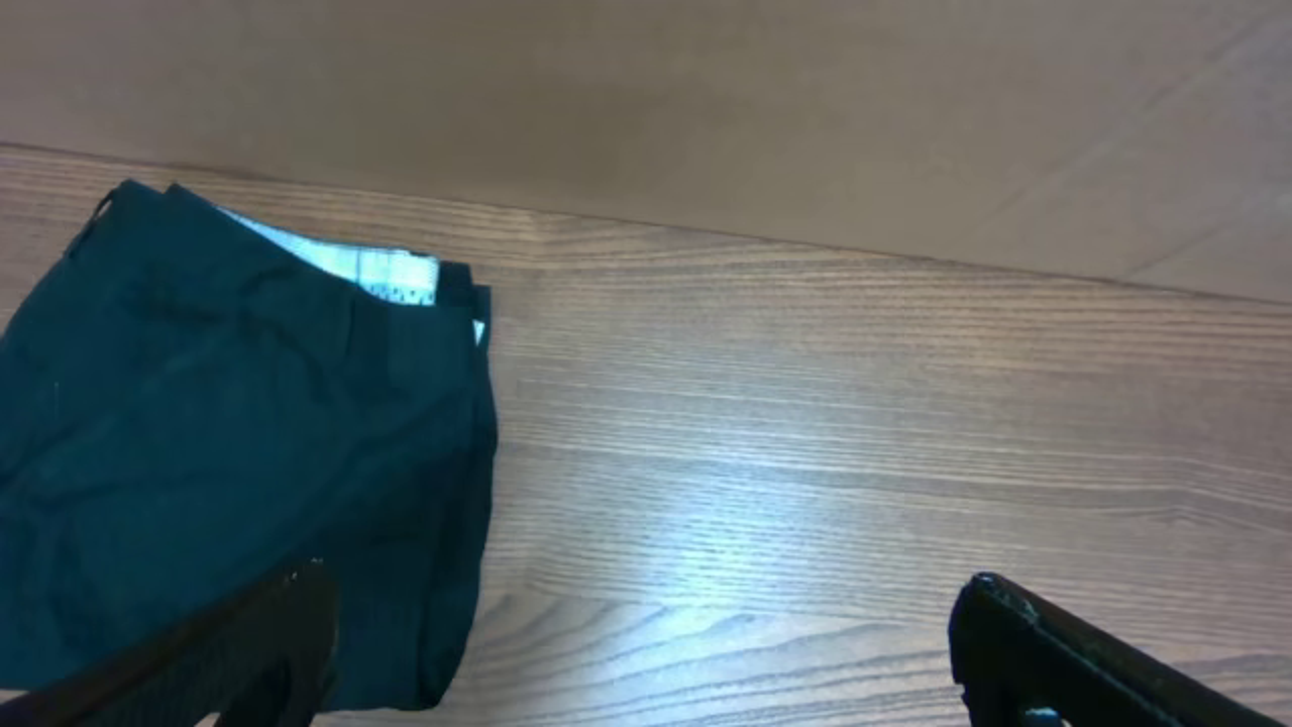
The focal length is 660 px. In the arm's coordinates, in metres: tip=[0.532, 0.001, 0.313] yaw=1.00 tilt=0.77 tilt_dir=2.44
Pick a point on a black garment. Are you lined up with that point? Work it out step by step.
Black garment: pixel (249, 425)
Going straight down, the gripper lands at: (578, 579)
Error right in the image ≈ -0.185 m
Error up in the image ≈ 0.079 m
Image right, in the arm's axes = (cos(yaw), sin(yaw)) = (cos(1.00), sin(1.00)) = (0.540, 0.841)
Image up, in the arm's axes = (-sin(yaw), cos(yaw)) = (-0.841, 0.540)
Move = error right × image right + error up × image up = -0.185 × (0.540, 0.841) + 0.079 × (-0.841, 0.540) = (-0.166, -0.113) m
Target = tip + move = (0.532, 0.001) + (-0.166, -0.113) = (0.366, -0.112) m
Distance to move = √((-0.166)² + (-0.113)²) = 0.201 m
Lined up (within 0.02 m)? 0.201 ≥ 0.02, so no
